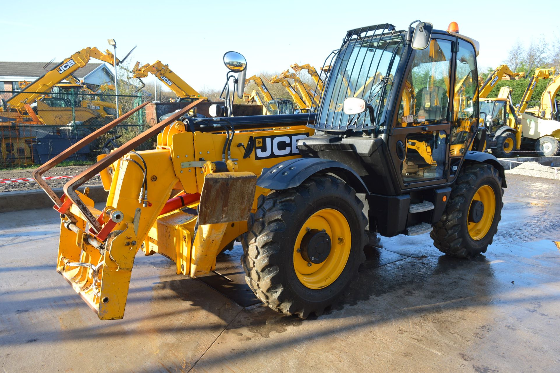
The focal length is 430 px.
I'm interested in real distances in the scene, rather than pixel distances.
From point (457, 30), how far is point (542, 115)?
16.1 metres

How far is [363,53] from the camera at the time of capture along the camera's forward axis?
4316 millimetres

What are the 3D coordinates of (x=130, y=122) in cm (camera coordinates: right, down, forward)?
(-546, -232, 1563)

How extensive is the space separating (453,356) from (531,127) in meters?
17.3

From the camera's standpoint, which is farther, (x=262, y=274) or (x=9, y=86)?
(x=9, y=86)

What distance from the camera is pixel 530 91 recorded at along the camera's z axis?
17781mm

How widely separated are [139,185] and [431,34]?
306 centimetres

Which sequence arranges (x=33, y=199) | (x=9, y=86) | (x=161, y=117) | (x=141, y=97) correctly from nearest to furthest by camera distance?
(x=33, y=199), (x=161, y=117), (x=141, y=97), (x=9, y=86)

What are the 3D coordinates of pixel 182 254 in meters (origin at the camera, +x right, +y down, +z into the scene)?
(-0.81, 0.57, 3.57)

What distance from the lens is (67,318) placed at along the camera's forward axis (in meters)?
3.49

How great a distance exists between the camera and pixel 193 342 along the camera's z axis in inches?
123

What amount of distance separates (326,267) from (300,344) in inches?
32.4

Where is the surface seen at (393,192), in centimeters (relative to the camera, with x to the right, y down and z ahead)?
(110, 6, 413)

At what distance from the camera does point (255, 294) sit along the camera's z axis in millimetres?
3338

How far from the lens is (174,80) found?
1911cm

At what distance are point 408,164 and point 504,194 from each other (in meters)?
6.31

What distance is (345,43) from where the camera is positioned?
4.55 m

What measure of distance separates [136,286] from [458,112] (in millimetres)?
3819

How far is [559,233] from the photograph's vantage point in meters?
6.15

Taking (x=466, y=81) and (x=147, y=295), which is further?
(x=466, y=81)

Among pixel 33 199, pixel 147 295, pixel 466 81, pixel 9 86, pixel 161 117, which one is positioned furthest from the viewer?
pixel 9 86

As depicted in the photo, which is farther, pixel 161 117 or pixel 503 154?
pixel 503 154

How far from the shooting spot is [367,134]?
4.03m
